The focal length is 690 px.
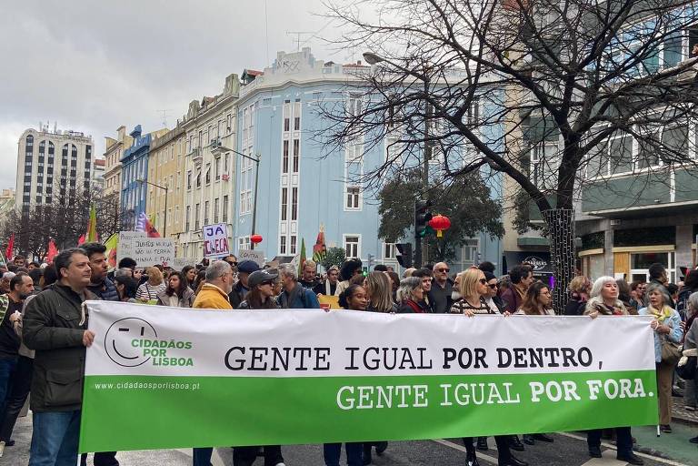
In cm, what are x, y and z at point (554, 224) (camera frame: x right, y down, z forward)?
(340, -14, 1140)

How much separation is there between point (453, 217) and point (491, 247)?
8.05m

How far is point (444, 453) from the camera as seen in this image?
701cm

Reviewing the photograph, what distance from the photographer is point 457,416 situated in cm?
572

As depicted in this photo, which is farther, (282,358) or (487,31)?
(487,31)

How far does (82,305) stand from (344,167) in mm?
43475

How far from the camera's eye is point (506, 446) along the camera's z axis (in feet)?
20.3

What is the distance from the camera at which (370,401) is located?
5.53 metres

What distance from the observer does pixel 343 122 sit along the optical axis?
1205cm

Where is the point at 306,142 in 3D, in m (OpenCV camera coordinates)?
(-2.90, -6.20, 47.31)

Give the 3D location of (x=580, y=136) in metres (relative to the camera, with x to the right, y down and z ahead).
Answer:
(3.66, -1.52, 10.92)

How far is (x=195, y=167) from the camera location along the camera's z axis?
60.4 metres

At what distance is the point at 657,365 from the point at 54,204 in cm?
5154

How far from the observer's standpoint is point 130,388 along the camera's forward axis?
4953mm

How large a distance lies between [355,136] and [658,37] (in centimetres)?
499

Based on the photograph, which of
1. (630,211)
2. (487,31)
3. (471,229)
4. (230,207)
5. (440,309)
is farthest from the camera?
(230,207)

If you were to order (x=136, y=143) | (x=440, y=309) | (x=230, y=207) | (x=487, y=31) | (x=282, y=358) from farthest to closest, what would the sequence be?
(x=136, y=143) > (x=230, y=207) > (x=487, y=31) > (x=440, y=309) > (x=282, y=358)

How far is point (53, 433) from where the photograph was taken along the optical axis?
4570mm

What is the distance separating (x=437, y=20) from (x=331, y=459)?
7578mm

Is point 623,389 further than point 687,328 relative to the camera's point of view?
No

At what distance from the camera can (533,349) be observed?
20.0ft

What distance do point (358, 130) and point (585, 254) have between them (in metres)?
21.3

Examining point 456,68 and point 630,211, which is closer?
point 456,68
